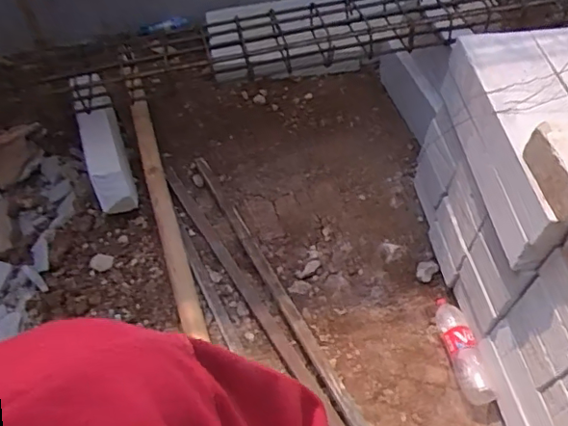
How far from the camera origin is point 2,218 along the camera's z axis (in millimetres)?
1820

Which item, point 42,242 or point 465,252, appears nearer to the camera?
point 465,252

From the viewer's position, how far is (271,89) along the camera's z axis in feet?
7.417

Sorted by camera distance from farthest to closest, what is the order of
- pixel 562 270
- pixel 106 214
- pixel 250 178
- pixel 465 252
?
pixel 250 178 > pixel 106 214 > pixel 465 252 > pixel 562 270

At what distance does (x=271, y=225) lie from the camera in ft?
6.028

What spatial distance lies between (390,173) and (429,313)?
0.538 meters

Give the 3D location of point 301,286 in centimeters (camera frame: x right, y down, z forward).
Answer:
(5.5, 22.8, 174.8)

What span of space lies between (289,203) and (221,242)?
26.8 cm

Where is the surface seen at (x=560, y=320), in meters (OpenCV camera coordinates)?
(0.593, 0.230, 1.211)

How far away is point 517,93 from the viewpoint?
131.2 cm

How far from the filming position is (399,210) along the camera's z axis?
6.224 feet

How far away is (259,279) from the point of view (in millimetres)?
1707

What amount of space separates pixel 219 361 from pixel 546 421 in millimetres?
1257

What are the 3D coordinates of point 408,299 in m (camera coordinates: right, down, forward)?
(0.385, 0.266, 1.746)

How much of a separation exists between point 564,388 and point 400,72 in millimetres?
1123

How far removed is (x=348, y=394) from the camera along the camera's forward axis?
4.846ft

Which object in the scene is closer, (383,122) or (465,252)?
(465,252)

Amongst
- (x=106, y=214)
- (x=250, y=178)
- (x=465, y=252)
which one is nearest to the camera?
(x=465, y=252)

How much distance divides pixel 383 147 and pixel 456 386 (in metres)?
0.895

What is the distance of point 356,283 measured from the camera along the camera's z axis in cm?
177.7

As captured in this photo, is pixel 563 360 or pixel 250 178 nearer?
pixel 563 360

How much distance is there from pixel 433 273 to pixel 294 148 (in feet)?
2.206

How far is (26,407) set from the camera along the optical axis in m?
0.210
